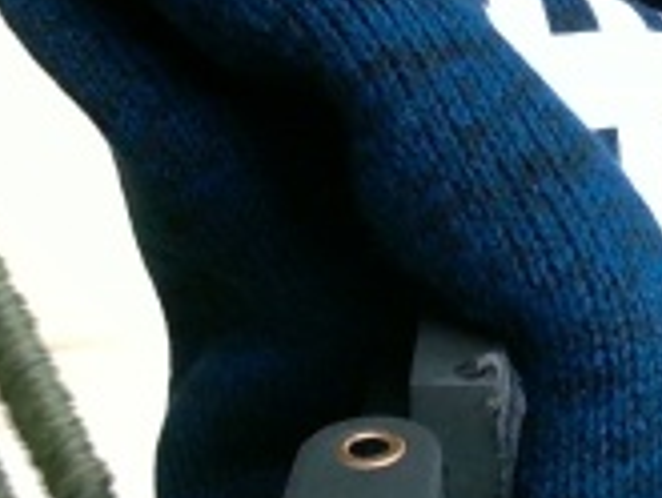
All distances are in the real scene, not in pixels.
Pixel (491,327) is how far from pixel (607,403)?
13 mm
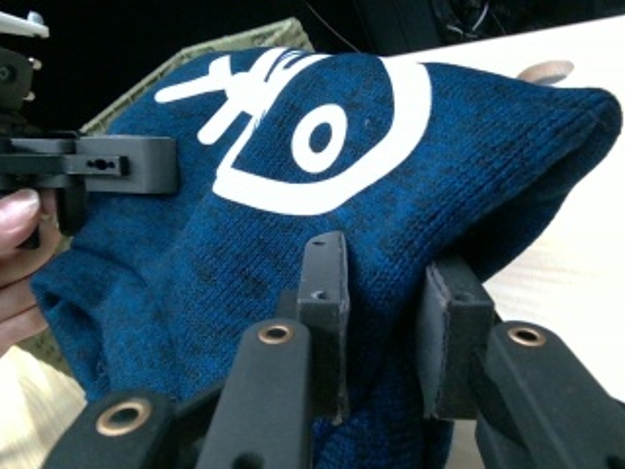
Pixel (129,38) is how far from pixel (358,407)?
1292 mm
